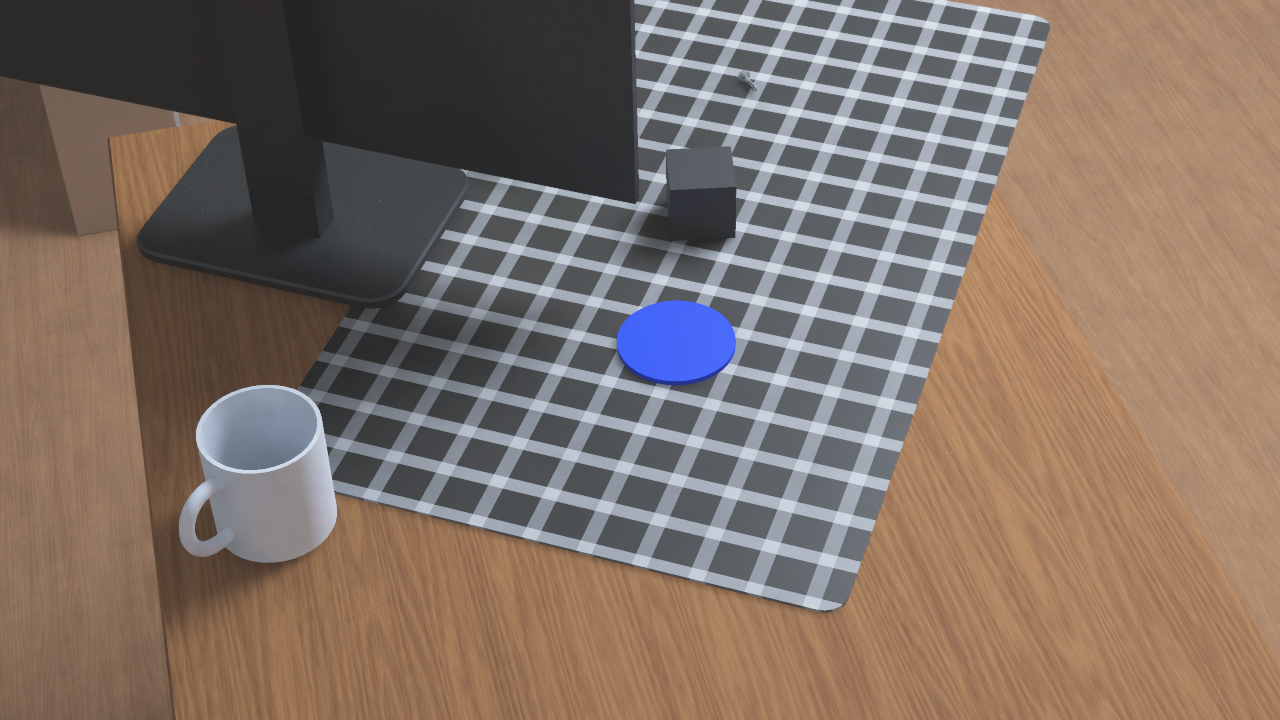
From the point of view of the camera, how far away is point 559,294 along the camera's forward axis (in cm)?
159.2

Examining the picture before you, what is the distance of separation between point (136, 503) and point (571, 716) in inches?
46.97

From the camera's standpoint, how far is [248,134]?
1.580 m

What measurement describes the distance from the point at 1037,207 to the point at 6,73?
146.1 cm

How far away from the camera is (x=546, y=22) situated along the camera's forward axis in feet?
4.769

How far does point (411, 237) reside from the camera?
162.8 centimetres

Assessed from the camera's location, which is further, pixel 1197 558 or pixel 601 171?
pixel 601 171

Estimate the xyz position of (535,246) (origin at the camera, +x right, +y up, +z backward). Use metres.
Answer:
(-0.079, 0.086, -1.633)

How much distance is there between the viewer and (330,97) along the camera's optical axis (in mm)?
1565

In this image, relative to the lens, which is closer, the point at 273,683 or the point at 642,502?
the point at 273,683

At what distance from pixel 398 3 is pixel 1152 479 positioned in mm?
608

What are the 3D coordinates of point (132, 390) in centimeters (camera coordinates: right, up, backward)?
(-59.4, -3.6, -251.8)

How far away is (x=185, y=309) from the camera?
1.592 metres

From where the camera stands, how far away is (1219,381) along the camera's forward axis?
249.4 centimetres

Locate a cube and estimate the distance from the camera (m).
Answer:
(701, 193), 1.604 m

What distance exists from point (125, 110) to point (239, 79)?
1.126 m

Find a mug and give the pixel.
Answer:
[268, 498]

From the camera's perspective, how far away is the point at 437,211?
1650 mm

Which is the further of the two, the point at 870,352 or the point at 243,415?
the point at 870,352
